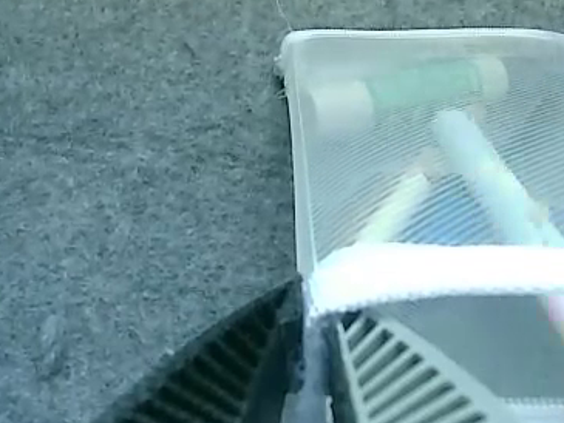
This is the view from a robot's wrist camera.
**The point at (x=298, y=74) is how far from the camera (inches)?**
Approximately 11.6 inches.

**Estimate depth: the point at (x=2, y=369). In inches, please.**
That's 11.7 inches.

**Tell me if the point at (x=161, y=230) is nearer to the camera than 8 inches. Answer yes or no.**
no

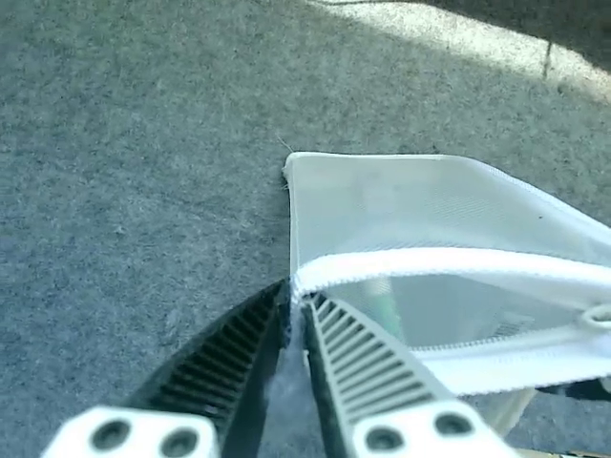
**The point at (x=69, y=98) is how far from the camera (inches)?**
Approximately 12.8 inches.

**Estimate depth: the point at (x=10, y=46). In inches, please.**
That's 13.0 inches.

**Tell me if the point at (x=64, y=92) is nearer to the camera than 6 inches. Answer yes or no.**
no

